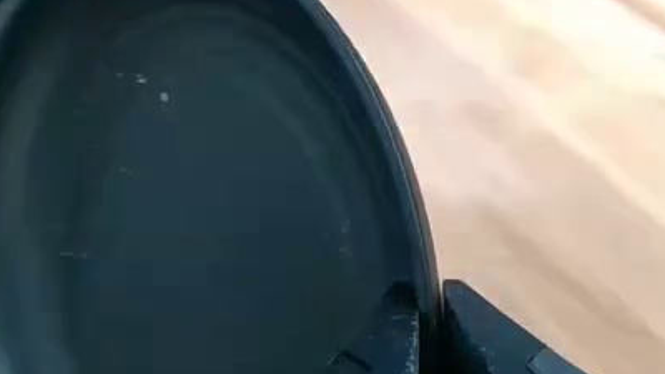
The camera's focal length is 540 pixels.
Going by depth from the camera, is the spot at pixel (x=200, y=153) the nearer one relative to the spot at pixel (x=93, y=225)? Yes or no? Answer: yes
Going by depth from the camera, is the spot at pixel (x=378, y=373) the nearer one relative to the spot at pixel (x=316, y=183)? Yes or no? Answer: yes
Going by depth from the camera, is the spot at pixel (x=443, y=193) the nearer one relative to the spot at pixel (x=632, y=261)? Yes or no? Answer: no
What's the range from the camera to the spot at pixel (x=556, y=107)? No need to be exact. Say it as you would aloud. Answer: thirty-five centimetres
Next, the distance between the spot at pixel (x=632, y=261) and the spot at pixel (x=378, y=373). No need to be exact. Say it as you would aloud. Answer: twenty-eight centimetres
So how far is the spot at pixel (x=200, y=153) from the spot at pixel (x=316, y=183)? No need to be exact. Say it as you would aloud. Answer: four centimetres
